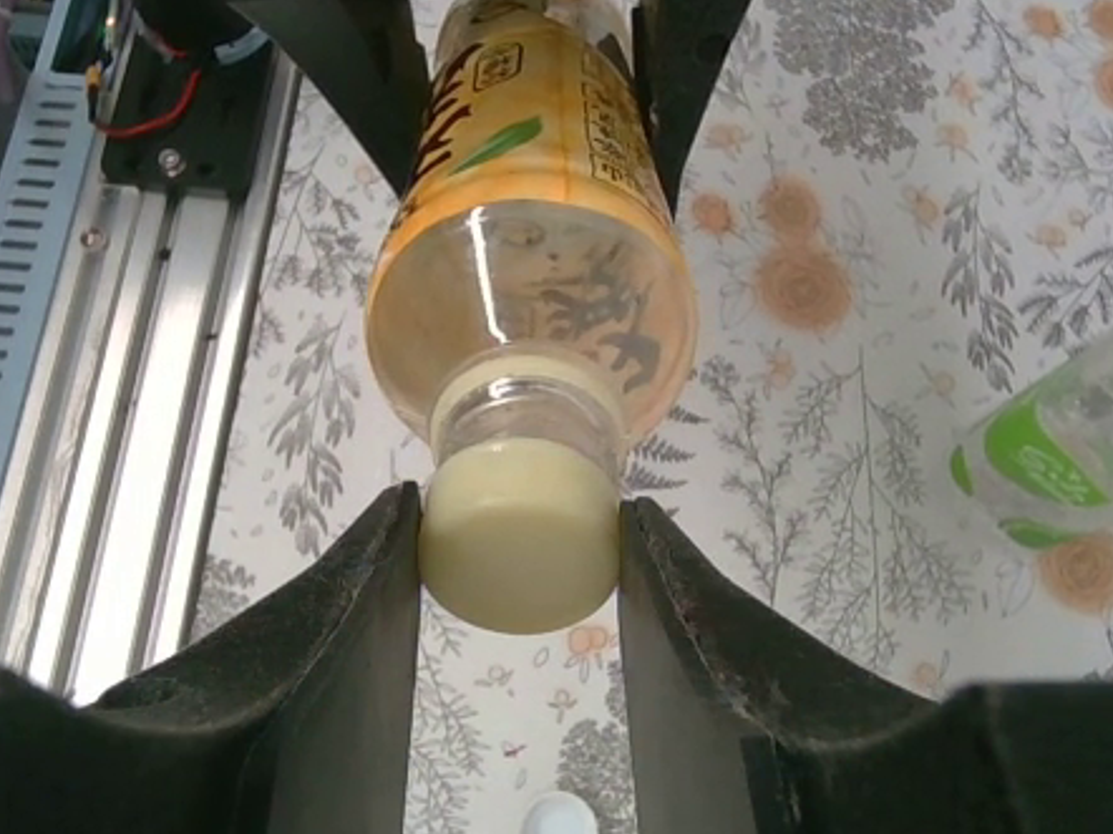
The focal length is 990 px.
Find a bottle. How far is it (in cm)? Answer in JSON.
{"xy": [532, 301], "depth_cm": 16.5}
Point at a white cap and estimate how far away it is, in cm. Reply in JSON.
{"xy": [560, 825], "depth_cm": 39.0}
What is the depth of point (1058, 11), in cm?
53.0
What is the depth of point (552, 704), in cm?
40.6
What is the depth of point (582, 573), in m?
0.14
